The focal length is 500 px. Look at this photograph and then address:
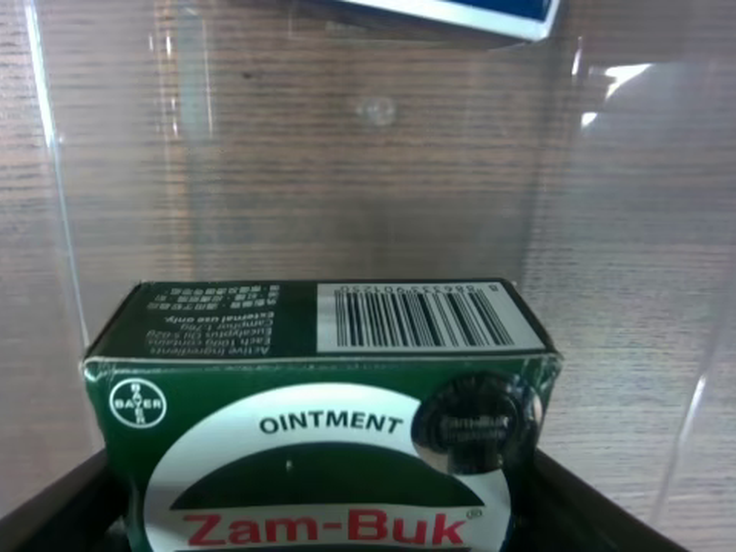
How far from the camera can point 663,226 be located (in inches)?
6.75

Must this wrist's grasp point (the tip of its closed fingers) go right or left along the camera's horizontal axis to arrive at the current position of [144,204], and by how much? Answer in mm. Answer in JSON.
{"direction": "left", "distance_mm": 59}

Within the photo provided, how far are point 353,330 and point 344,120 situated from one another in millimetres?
91

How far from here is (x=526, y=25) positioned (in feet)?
0.37

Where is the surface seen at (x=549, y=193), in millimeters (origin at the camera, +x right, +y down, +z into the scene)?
(57, -26, 162)

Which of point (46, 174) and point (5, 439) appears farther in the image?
point (5, 439)

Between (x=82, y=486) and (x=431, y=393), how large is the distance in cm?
5.1

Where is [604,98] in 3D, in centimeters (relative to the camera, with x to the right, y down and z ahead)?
(7.1, -5.3, 15.5)

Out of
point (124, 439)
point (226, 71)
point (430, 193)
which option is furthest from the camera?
point (430, 193)

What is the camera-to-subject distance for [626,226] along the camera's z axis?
170mm

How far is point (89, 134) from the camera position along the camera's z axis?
13.8cm

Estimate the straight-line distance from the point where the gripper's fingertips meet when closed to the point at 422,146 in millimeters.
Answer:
96

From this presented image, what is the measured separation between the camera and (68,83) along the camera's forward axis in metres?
0.13

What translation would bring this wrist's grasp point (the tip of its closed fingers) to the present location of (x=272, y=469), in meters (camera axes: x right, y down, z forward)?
(-0.005, -0.006, -0.023)

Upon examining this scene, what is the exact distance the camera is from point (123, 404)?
2.57 inches

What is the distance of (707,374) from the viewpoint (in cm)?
19.4

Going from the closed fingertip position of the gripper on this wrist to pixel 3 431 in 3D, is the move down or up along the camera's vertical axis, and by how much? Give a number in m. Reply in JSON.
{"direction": "down", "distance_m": 0.021}

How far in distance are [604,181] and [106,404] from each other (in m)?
0.15

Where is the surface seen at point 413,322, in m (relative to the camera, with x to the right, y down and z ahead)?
(0.007, 0.007, 0.075)

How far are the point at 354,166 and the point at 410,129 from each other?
0.064ft

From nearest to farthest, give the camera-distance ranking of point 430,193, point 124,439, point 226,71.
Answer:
point 124,439 < point 226,71 < point 430,193

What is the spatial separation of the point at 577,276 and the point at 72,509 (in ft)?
0.52

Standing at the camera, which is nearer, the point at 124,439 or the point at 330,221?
the point at 124,439

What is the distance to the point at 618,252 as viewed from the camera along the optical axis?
17.2 centimetres

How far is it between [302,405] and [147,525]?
1.31 inches

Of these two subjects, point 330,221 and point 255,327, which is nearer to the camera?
point 255,327

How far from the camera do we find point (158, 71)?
0.443 ft
